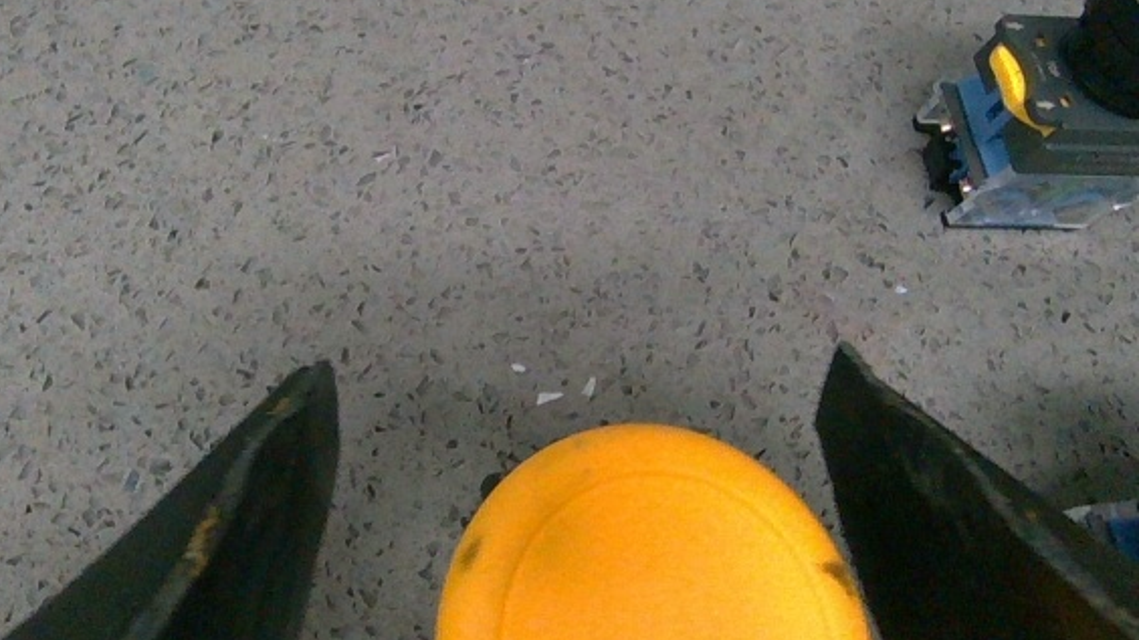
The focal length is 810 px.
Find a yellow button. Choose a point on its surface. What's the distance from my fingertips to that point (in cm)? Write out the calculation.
Where the fingertips would meet: pixel (562, 381), depth ≈ 10.2 cm
Yellow button: pixel (643, 554), depth ≈ 7.2 cm
Ahead = object depth − fingertip depth = 7.2 − 10.2 = -3.0 cm
Right of the fingertips ≈ 0.5 cm
Down from the fingertips ≈ 0.9 cm
Distance = √(ahead² + right² + down²) = √((-3.0)² + 0.5² + 0.9²) = 3.2 cm
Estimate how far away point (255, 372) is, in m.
0.152
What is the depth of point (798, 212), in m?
0.176
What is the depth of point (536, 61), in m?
0.192
